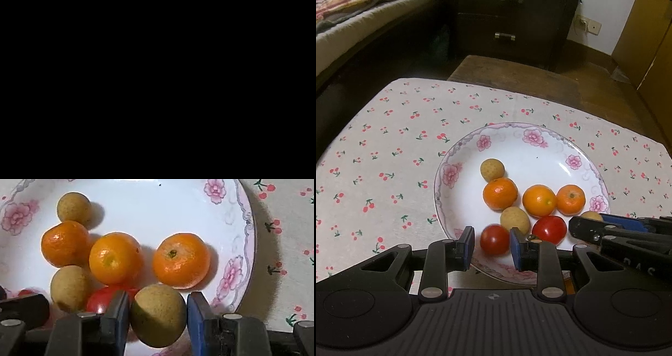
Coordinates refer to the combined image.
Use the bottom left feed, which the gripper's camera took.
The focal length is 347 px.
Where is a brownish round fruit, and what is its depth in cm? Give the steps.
Position in the image: (158, 315)
Edges: (158, 283), (158, 348)
Span in the image = 348 - 283 = 65 px
Actual span: about 2.6 cm
Distance from the camera = focal length * actual span / span in the image = 347 * 2.6 / 65 = 13.9 cm
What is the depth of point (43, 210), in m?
0.26
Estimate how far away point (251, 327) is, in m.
0.09
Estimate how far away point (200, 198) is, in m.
0.23
